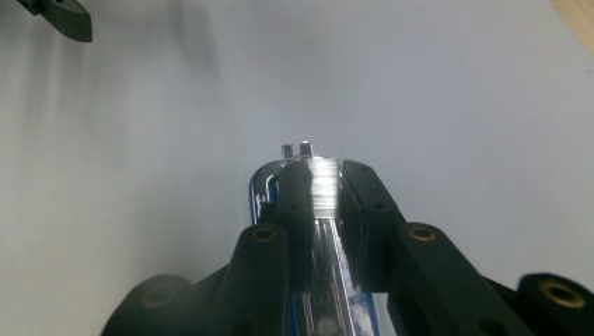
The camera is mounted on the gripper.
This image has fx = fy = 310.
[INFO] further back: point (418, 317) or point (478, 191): point (478, 191)
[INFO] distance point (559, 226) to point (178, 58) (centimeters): 27.4
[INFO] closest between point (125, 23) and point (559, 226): point (559, 226)
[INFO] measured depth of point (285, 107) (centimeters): 21.1
